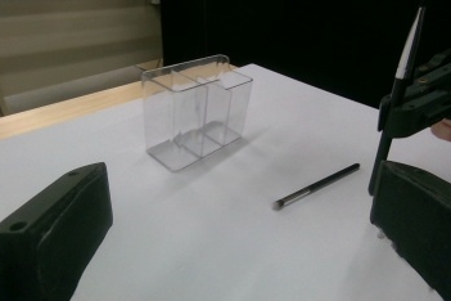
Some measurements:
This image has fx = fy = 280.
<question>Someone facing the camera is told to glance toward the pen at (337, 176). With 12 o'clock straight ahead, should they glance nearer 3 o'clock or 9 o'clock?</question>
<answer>9 o'clock</answer>
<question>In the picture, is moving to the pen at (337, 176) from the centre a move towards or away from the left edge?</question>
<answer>Away from</answer>
